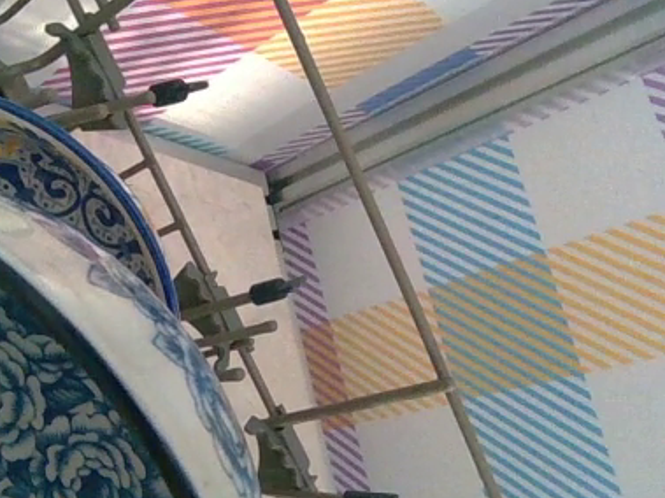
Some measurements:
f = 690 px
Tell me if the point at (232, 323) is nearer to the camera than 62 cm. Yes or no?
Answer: yes
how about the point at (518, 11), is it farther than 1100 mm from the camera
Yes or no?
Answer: no
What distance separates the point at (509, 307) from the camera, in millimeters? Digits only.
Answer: 506
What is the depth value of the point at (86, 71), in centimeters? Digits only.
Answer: 27.2
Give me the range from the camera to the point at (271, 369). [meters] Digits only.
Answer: 0.449
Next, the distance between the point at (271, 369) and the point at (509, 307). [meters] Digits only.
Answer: 0.177
